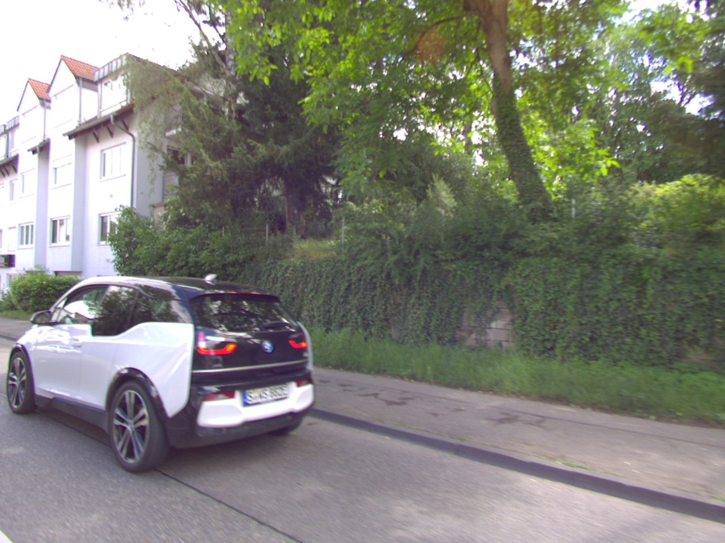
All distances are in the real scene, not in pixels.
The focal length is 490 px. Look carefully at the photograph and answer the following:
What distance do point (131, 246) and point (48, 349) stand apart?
622 centimetres

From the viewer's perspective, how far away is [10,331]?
12.5m

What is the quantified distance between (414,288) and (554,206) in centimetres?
292

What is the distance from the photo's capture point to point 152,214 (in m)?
15.8

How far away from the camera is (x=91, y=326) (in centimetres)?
1354

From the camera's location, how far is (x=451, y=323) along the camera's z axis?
9380mm

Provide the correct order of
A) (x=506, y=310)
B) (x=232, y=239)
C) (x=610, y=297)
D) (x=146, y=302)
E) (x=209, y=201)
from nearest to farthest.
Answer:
(x=610, y=297) → (x=506, y=310) → (x=209, y=201) → (x=232, y=239) → (x=146, y=302)

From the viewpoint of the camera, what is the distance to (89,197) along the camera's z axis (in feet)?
66.9

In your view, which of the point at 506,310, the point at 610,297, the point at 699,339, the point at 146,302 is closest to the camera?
the point at 699,339

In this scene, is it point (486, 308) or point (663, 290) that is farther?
point (486, 308)

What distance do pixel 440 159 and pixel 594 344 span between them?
41.6 ft

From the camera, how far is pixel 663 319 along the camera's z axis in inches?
299

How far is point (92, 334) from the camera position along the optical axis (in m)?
11.8

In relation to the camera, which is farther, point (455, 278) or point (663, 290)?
point (455, 278)

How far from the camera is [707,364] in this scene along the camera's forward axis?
287 inches

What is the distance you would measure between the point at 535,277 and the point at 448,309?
5.38ft

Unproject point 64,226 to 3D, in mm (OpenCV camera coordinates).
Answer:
(-14160, -2070, 22280)

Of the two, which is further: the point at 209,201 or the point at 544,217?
the point at 209,201

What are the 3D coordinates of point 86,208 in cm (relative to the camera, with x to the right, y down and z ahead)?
(-1205, -267, 2053)

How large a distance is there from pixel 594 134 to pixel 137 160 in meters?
15.5

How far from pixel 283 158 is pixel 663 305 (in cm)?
775

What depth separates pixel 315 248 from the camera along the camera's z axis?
11.7 m

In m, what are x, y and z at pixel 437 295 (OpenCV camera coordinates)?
(1.42, 0.46, 9.61)
